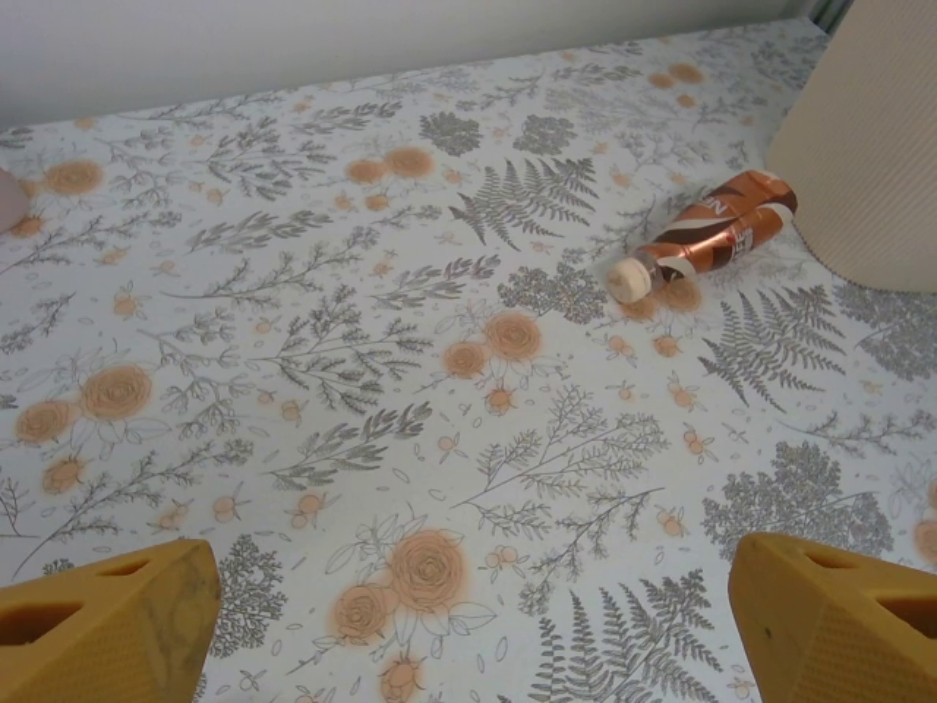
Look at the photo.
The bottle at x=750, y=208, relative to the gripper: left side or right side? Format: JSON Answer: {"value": "right"}
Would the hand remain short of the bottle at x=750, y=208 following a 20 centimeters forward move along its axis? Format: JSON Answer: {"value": true}
